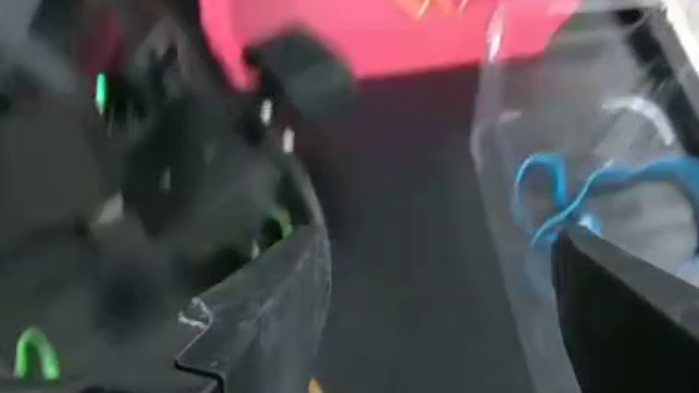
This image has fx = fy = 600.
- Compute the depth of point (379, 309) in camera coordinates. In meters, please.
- 0.356m
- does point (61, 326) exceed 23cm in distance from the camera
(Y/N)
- Y
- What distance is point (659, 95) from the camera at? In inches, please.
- 16.5in
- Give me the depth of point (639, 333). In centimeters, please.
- 7.4cm
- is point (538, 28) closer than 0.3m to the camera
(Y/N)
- N
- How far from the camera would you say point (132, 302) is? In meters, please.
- 0.358m
